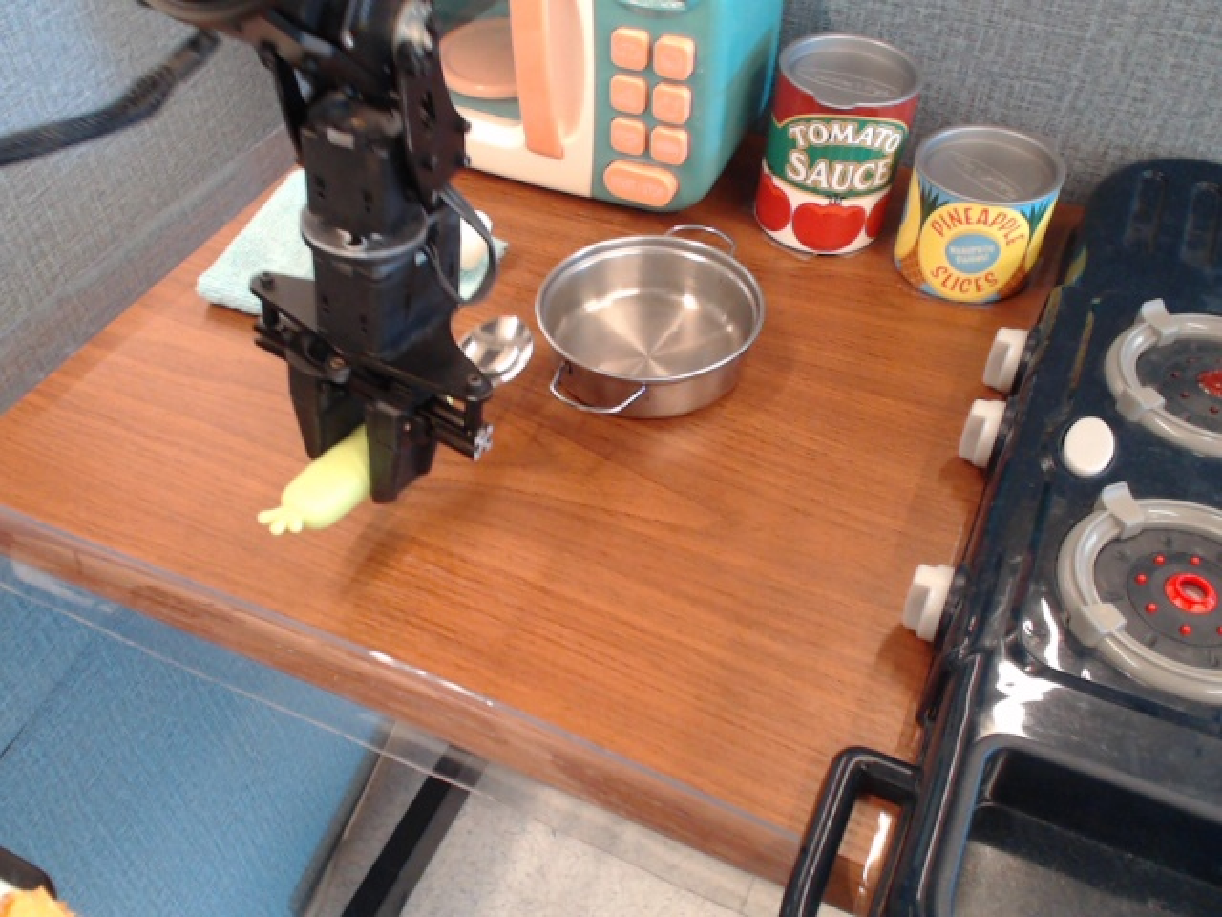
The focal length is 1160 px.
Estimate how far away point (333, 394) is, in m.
0.426
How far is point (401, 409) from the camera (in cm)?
39.6
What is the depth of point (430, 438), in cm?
43.3
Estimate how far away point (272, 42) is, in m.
0.291
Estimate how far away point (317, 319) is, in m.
0.394
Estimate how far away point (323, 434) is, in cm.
43.2
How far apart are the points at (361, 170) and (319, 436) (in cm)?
12.0
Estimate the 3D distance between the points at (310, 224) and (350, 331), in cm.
4.0
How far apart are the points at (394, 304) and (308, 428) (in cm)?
7.4
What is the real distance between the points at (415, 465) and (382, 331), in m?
0.069
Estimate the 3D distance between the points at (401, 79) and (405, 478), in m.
0.151
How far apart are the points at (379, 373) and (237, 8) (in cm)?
17.9
